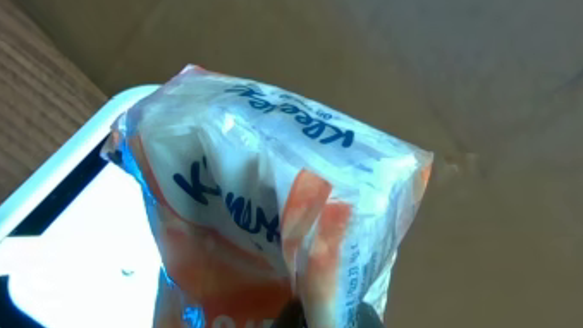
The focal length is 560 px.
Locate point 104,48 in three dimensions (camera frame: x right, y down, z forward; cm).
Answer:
(-9.4, -5.8, 28.4)

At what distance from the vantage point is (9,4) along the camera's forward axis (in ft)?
0.940

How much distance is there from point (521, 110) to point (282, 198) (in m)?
0.158

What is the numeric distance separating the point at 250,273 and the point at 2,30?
23.4 centimetres

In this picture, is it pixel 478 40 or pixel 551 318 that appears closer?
pixel 478 40

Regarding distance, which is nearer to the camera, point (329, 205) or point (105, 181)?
point (329, 205)

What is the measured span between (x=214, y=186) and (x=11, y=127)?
189 millimetres

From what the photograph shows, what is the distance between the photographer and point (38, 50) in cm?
28.3

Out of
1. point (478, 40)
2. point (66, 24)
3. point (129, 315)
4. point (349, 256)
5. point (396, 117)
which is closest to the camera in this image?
point (349, 256)

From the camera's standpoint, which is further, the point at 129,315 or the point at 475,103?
the point at 475,103

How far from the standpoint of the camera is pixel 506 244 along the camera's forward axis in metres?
0.246

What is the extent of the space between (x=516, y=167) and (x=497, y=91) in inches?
1.35

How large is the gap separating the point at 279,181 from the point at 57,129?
0.207m

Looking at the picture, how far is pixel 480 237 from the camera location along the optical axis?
249mm

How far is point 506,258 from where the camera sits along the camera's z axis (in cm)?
24.9

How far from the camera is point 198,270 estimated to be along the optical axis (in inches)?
4.35

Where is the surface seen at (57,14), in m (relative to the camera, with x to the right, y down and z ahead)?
(-0.118, -0.076, 0.286)

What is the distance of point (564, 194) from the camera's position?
22.4cm

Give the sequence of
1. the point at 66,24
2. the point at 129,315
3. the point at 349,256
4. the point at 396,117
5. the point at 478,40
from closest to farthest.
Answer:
the point at 349,256, the point at 129,315, the point at 478,40, the point at 396,117, the point at 66,24

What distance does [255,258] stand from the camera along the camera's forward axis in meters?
0.102

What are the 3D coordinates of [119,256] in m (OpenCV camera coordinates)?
(-0.050, 0.027, 0.169)

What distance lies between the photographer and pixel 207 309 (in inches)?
4.47
